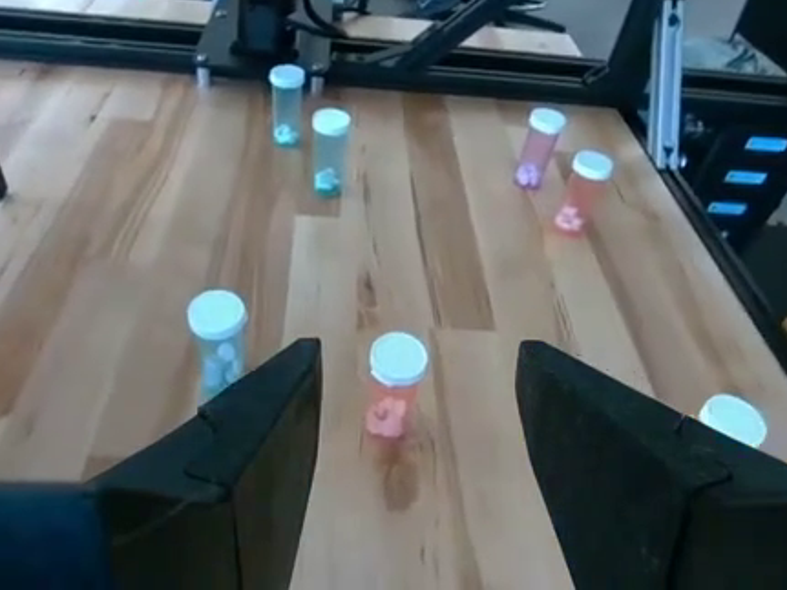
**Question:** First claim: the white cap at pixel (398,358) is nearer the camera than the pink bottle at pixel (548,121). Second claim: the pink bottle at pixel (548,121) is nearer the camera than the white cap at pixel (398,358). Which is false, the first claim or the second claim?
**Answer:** The second claim

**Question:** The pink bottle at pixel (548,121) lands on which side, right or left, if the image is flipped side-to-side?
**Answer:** Left

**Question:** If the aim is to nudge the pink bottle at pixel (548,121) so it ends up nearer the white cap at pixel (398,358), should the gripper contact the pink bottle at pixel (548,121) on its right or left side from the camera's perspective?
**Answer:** Right

